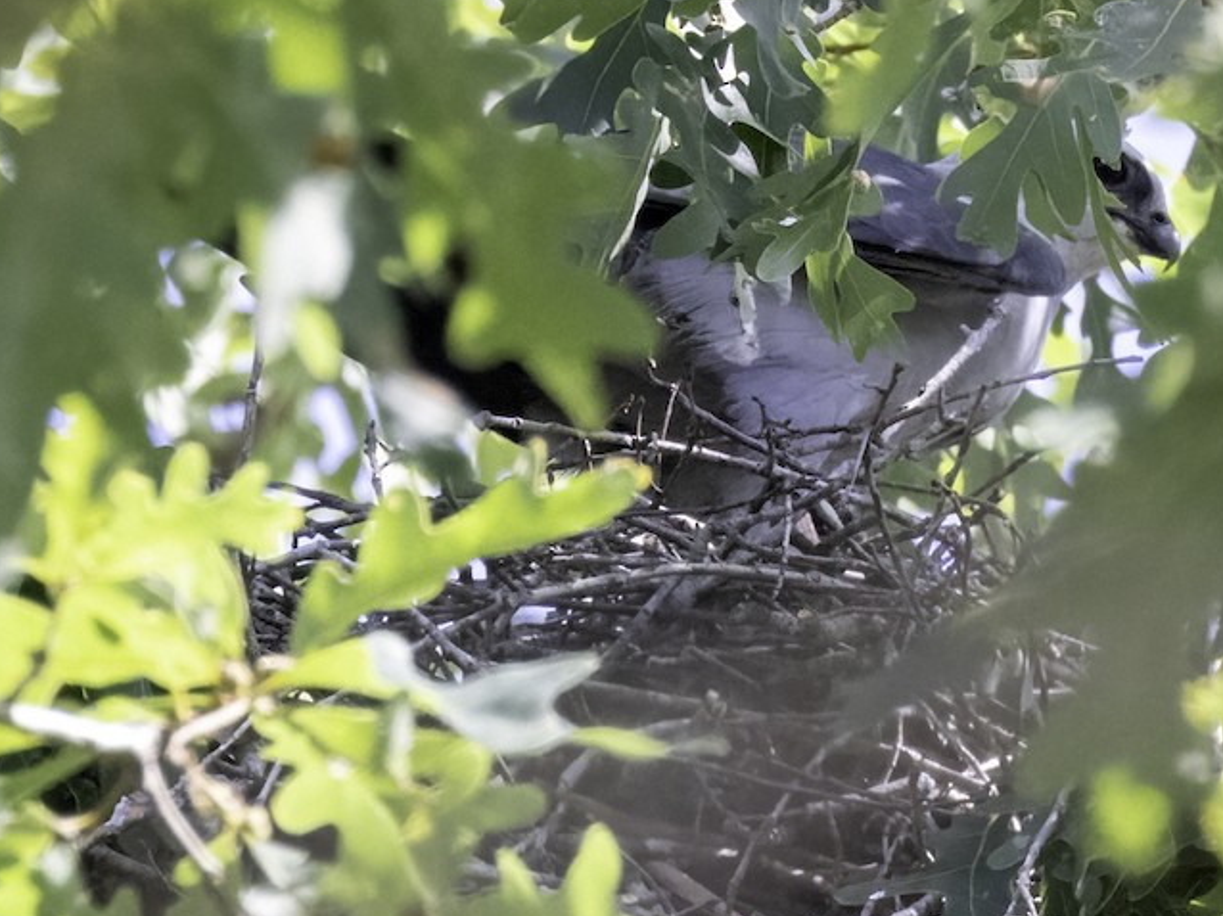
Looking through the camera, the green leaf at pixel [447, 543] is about 1.17m away.
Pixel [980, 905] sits 1.68m from the camera.
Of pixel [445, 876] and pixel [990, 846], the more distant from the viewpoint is pixel [990, 846].
